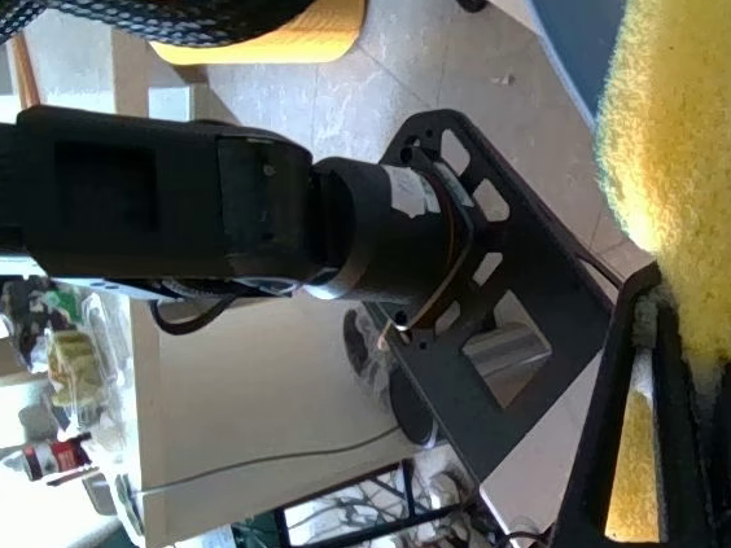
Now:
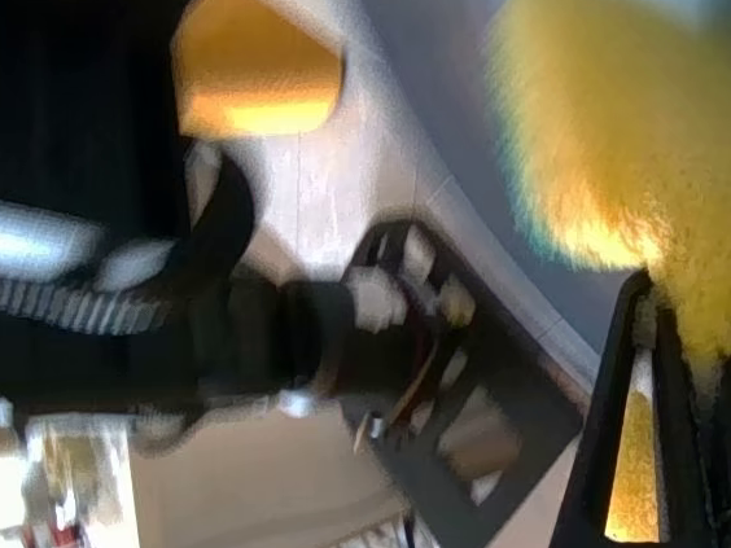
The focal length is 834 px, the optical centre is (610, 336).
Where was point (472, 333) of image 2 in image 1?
[507, 230]
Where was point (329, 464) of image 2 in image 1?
[332, 403]
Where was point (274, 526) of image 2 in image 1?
[275, 460]
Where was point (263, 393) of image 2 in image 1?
[292, 279]
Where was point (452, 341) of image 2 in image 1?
[485, 241]
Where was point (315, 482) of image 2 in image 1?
[318, 420]
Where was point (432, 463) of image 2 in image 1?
[457, 364]
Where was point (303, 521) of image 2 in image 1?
[305, 457]
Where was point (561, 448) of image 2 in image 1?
[593, 353]
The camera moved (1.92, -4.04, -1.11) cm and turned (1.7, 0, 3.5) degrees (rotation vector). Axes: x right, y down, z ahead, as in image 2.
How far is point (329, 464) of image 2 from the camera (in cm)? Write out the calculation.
In image 1: (332, 403)
Lens distortion: small
With the camera's turn undone = (332, 403) rotated by (-1.7, 0, -3.5) degrees = (337, 445)
Disparity in y = 445 - 464 = -19 px
Pixels from centre = 445 - 336 = 109 px
Depth = (focal length * move down - pixels from centre * move ahead) / disparity = (834 * (-4.04) - 109 * (-1.11)) / (-19) = (-3369.36 - (-120.99)) / (-19) = -3248.37 / (-19) = 171.0 cm
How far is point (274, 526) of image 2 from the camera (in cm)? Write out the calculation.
In image 1: (275, 460)
Lens distortion: small
With the camera's turn undone = (275, 460) rotated by (-1.7, 0, -3.5) degrees = (282, 506)
Disparity in y = 506 - 526 = -20 px
Pixels from centre = 506 - 336 = 170 px
Depth = (focal length * move down - pixels from centre * move ahead) / disparity = (834 * (-4.04) - 170 * (-1.11)) / (-20) = (-3369.36 - (-188.7)) / (-20) = -3180.66 / (-20) = 159.0 cm
